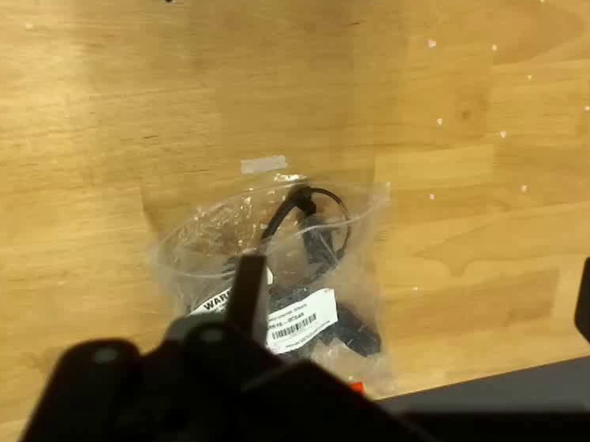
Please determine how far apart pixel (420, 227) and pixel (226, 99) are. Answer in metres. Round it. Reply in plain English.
The direct distance between pixel (420, 227) and pixel (226, 99) works out to 0.23 metres.

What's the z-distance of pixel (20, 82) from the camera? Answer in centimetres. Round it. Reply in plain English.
The range from the camera to pixel (20, 82) is 45 centimetres.

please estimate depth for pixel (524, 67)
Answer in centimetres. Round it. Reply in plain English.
Measured from the camera, pixel (524, 67) is 53 centimetres away.

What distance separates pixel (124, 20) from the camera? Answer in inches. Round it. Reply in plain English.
From where the picture was taken, pixel (124, 20) is about 18 inches away.

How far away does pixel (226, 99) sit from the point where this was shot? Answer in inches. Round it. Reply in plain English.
Along the camera's viewing axis, pixel (226, 99) is 19 inches out.

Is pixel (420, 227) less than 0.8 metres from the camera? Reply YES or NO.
YES

